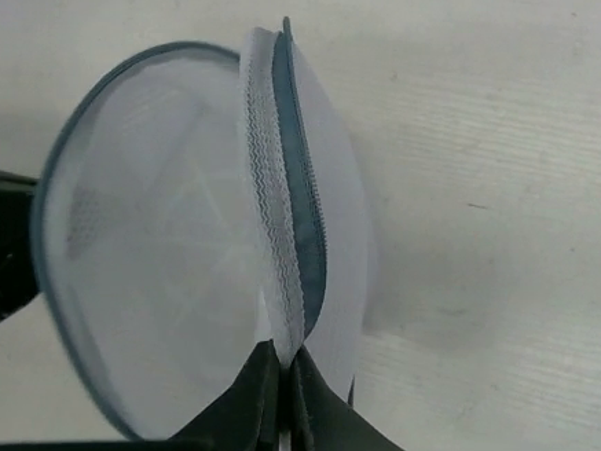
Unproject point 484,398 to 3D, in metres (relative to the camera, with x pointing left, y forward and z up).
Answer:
(-0.100, 0.289, -0.094)

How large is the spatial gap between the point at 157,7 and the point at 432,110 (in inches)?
6.73

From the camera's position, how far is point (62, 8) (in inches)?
13.44

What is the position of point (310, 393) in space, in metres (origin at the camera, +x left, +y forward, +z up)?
(-0.002, 0.099, -0.032)

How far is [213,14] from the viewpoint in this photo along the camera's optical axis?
0.317 meters

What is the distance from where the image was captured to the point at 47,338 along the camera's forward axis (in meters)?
0.358

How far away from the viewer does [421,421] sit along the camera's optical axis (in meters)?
0.298

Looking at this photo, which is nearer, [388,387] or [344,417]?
[344,417]

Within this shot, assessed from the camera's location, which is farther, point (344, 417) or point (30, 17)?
point (30, 17)

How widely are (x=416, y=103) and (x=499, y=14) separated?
5.8 centimetres

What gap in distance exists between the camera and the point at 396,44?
29.3 cm

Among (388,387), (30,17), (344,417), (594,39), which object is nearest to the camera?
(344,417)

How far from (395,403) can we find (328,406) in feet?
0.737

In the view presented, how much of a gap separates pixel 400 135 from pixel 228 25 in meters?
0.116

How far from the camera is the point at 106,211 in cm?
21.2

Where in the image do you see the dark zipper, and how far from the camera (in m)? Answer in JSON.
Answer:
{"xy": [297, 195], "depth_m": 0.133}

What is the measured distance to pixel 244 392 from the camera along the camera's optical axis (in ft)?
0.329

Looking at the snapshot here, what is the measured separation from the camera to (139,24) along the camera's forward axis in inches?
12.95
